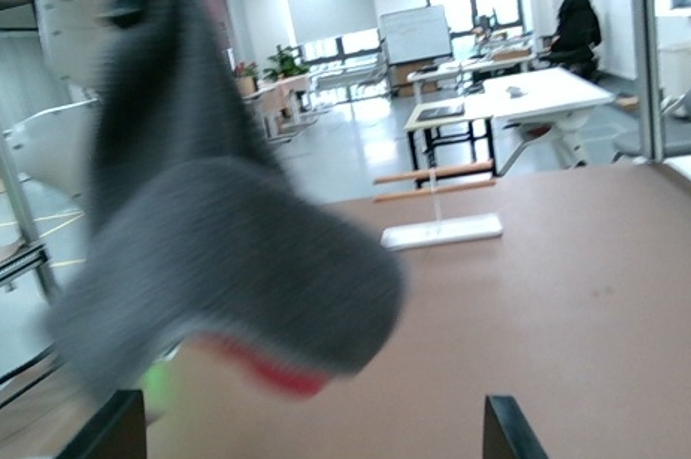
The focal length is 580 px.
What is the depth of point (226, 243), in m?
0.202
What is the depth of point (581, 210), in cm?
115.9
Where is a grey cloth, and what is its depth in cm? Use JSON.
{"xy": [206, 246], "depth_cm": 20.1}
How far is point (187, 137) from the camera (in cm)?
24.5
